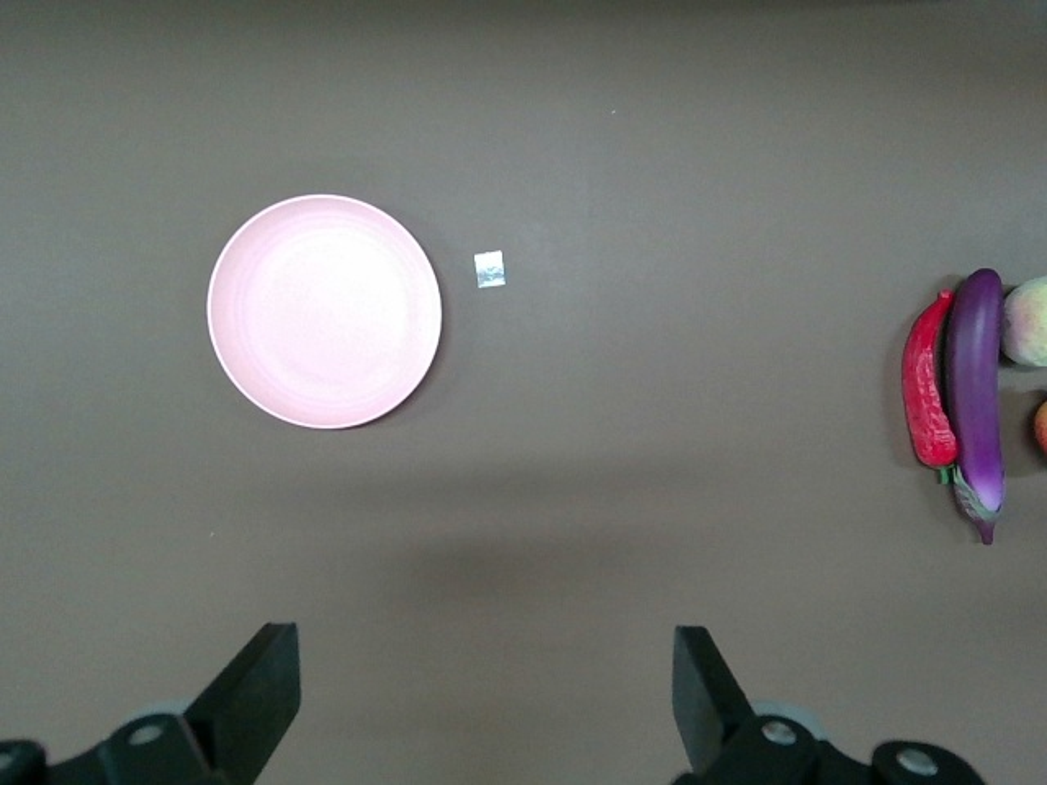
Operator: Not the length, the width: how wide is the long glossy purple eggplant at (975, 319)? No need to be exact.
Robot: 41mm.
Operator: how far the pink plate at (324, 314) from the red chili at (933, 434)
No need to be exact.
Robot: 551mm.
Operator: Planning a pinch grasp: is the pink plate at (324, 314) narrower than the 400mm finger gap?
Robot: Yep.
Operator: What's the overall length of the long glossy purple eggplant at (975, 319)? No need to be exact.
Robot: 227mm.
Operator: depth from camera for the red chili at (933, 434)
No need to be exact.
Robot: 563mm.
